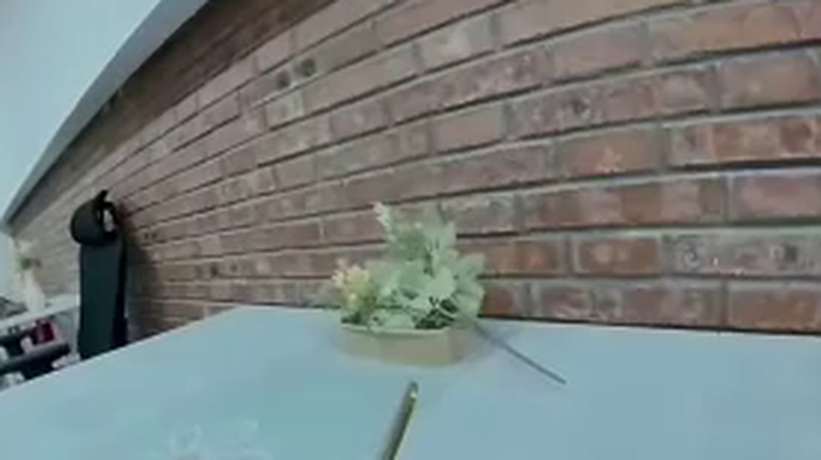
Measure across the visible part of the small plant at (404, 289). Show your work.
True size ≈ 13.2 cm
Edge pixels: (400, 327), (414, 221)
Apparent size = √((414 − 400)² + (327 − 221)²) = 107 px
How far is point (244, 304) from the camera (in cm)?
104.8
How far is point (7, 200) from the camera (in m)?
2.569
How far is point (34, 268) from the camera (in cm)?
182.2
